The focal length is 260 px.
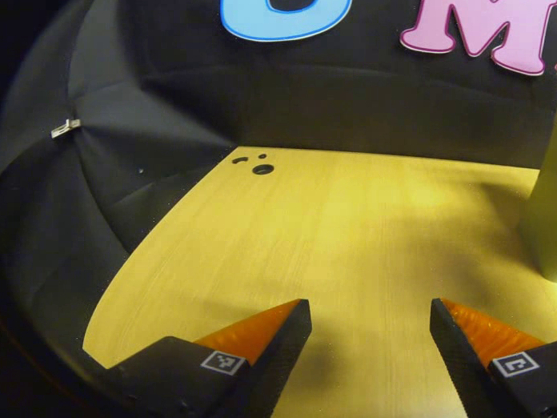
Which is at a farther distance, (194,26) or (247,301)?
(194,26)

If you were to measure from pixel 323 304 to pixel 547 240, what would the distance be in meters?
0.357

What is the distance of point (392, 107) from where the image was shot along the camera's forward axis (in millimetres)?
485

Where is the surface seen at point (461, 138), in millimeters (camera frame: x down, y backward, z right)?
(-194, -478, 430)

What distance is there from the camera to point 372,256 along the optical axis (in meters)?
0.356

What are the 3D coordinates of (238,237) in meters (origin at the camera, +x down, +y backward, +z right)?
(0.054, -0.429, -0.069)

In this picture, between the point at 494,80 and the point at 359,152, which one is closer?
the point at 494,80

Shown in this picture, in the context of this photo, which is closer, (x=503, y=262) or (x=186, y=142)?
(x=503, y=262)

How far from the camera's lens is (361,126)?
55.1 centimetres

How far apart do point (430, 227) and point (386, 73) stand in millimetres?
369

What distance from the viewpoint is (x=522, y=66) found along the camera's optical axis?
267 millimetres

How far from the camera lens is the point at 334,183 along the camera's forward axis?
1.763 ft

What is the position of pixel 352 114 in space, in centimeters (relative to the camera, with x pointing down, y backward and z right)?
(-24.8, -53.3, 15.9)

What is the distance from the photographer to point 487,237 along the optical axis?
333 mm

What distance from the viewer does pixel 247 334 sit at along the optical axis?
0.373 feet

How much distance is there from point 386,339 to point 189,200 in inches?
18.39

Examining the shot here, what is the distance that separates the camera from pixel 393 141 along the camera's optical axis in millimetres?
551

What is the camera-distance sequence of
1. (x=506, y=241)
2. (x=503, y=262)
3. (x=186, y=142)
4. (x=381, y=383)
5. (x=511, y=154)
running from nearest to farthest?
(x=381, y=383) → (x=503, y=262) → (x=506, y=241) → (x=511, y=154) → (x=186, y=142)

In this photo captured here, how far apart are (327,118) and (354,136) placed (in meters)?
0.084

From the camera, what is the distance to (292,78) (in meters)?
0.506

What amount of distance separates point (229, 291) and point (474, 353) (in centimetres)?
31.1

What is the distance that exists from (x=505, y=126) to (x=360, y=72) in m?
0.385

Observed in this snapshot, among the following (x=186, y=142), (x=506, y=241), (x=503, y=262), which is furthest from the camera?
(x=186, y=142)
